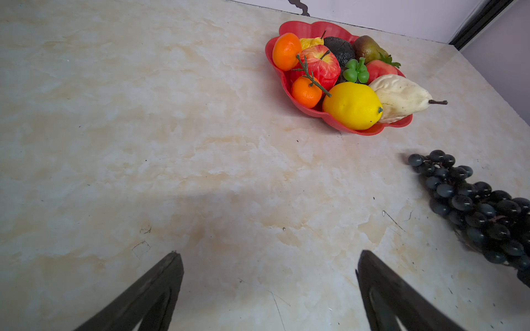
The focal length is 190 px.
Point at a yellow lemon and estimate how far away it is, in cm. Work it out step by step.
Pixel: (352, 106)
Edges: (331, 88), (377, 121)
Size in pixels = √((377 - 331)² + (121 - 88)²) = 57 px
Real size ≈ 7.3 cm
Distance from the camera = focal length · real size / size in pixels = 190 · 7.3 / 57 = 24.3 cm
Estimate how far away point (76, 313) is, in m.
0.146
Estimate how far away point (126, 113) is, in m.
0.234
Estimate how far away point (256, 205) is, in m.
0.217
